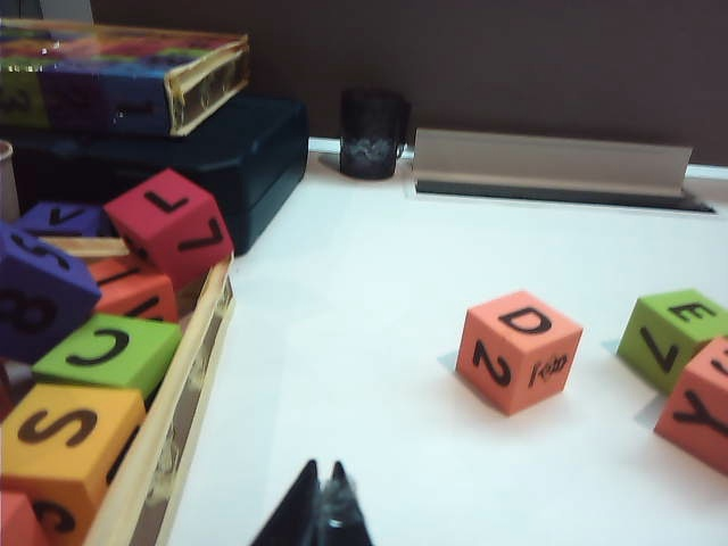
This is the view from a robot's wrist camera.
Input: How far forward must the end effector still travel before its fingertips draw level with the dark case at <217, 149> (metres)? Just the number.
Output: 0.373
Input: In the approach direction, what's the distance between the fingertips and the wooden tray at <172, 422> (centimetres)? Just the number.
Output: 11.7
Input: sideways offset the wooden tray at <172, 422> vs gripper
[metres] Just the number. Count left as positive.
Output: +0.088
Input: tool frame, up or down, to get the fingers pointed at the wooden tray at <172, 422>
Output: down
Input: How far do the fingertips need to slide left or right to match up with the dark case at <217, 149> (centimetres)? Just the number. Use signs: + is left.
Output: +12.8
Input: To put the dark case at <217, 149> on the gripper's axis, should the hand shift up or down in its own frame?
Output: down
